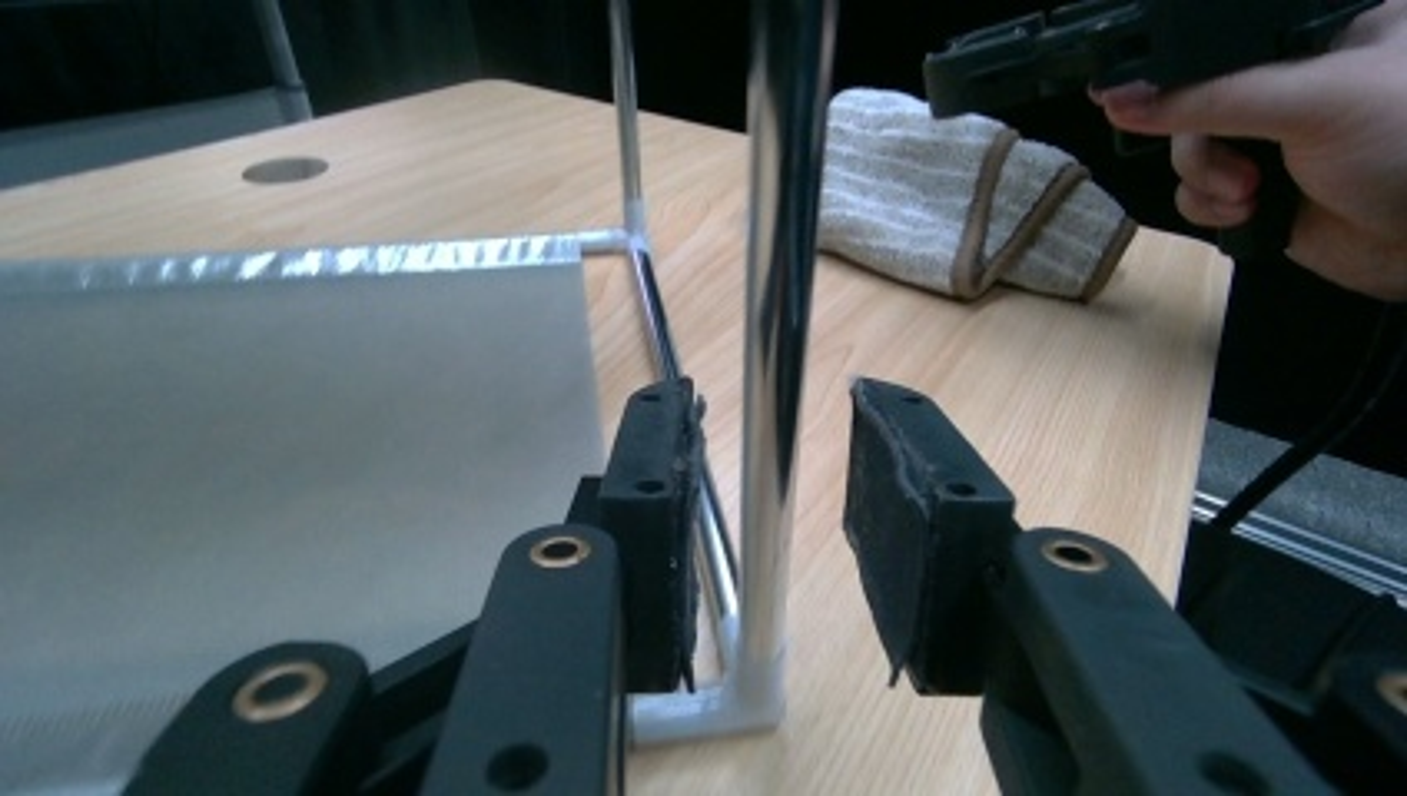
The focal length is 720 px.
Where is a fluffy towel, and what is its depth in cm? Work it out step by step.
Location: (963, 207)
Edge pixels: (947, 294), (995, 122)
Apparent size = √((995 - 947)² + (294 - 122)²) = 179 px
True size ≈ 8.6 cm
Depth = focal length · true size / apparent size = 720 · 8.6 / 179 = 34.6 cm
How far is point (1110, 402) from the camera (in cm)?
28.3
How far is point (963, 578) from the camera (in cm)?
7.5
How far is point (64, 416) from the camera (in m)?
0.25
